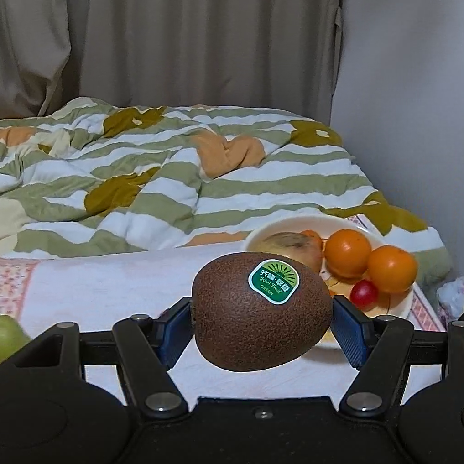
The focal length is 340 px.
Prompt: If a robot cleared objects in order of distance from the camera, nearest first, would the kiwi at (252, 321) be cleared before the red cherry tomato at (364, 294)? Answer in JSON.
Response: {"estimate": "yes"}

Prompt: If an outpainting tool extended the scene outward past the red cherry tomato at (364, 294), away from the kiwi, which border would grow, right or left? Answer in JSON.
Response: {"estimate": "right"}

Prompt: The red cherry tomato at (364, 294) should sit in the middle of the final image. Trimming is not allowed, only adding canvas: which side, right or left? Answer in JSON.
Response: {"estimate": "right"}

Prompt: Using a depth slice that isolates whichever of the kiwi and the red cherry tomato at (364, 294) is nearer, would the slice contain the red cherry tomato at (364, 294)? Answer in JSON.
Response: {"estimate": "no"}

